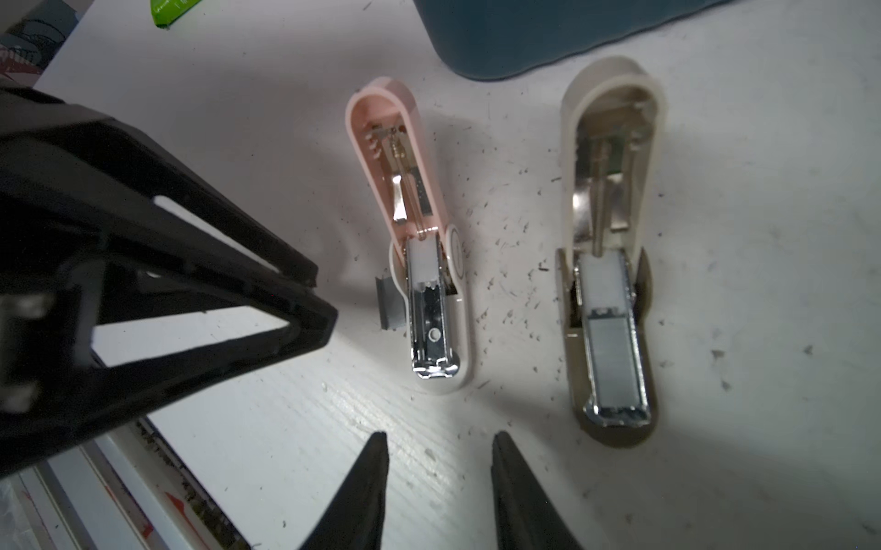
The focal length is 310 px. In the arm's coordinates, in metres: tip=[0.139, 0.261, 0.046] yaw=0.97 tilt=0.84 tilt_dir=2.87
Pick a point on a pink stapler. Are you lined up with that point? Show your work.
Pink stapler: pixel (423, 299)
Spot straight below the gripper: (465, 429)
Gap right in the image ≈ -0.012 m
Gap up in the image ≈ 0.048 m
Image right, in the arm's axes = (cos(yaw), sin(yaw)) = (cos(0.97), sin(0.97)) = (0.565, 0.825)
Image up, in the arm's axes = (-sin(yaw), cos(yaw)) = (-0.825, 0.565)
Move = gap right * image right + gap up * image up = -0.012 * (0.565, 0.825) + 0.048 * (-0.825, 0.565) = (-0.046, 0.017) m
Target = tip + move = (0.139, 0.261) + (-0.046, 0.017) = (0.093, 0.278) m
Length of the move = sqrt((-0.046)^2 + 0.017^2) = 0.049 m
Lined up (within 0.02 m)? 0.049 >= 0.02, so no
